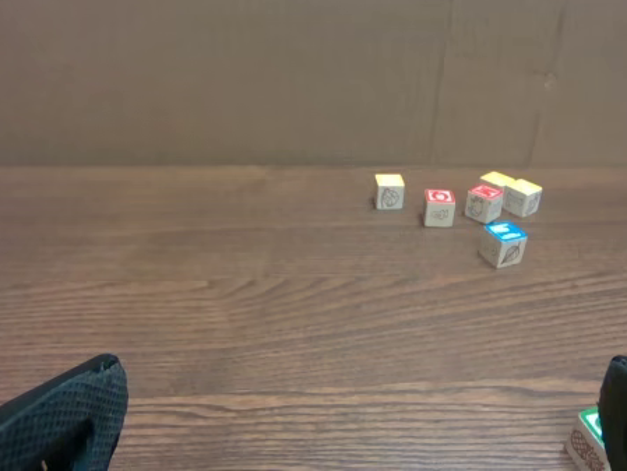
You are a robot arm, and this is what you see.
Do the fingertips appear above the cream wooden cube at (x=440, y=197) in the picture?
no
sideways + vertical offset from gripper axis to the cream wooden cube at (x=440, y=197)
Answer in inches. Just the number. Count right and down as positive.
3.4, 4.6
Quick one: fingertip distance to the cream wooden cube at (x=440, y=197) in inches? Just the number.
15.6
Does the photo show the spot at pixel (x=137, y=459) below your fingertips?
yes
